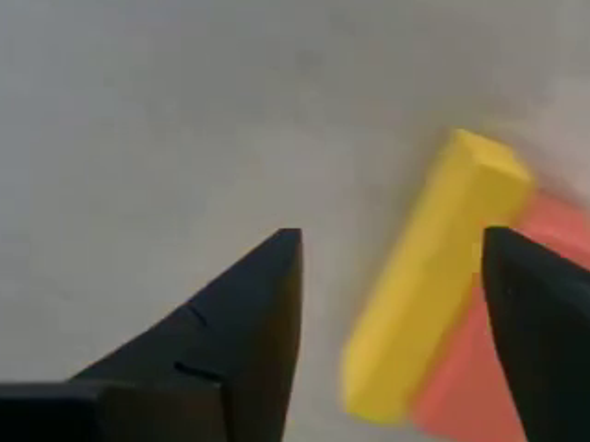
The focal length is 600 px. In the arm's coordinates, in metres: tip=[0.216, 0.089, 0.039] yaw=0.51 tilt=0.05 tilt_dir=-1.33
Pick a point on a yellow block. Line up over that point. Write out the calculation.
Yellow block: at (478, 188)
Spot straight below the gripper: (395, 161)
Offset right in the picture ~ 0.017 m
Offset up in the picture ~ 0.004 m
Picture right, in the arm's axes = (cos(yaw), sin(yaw)) = (cos(0.51), sin(0.51)) = (0.873, 0.488)
Picture up, in the arm's axes = (-sin(yaw), cos(yaw)) = (-0.488, 0.873)
Move = offset right * picture right + offset up * picture up = 0.017 * (0.873, 0.488) + 0.004 * (-0.488, 0.873) = (0.013, 0.012) m
New position = tip + move = (0.216, 0.089) + (0.013, 0.012) = (0.229, 0.101) m
Distance to move = sqrt(0.013**2 + 0.012**2) = 0.018 m
Lined up before moving (within 0.02 m)? 0.018 < 0.02, so yes
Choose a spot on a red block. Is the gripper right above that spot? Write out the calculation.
Red block: at (461, 411)
Spot straight below the gripper: (395, 161)
Offset right in the picture ~ 0.016 m
Offset up in the picture ~ -0.053 m
Picture right, in the arm's axes = (cos(yaw), sin(yaw)) = (cos(0.51), sin(0.51)) = (0.873, 0.488)
Picture up, in the arm's axes = (-sin(yaw), cos(yaw)) = (-0.488, 0.873)
Move = offset right * picture right + offset up * picture up = 0.016 * (0.873, 0.488) + (-0.053) * (-0.488, 0.873) = (0.040, -0.038) m
New position = tip + move = (0.216, 0.089) + (0.040, -0.038) = (0.256, 0.051) m
Distance to move = sqrt(0.040**2 + (-0.038)**2) = 0.055 m
Lined up (within 0.02 m)? 0.055 >= 0.02, so no
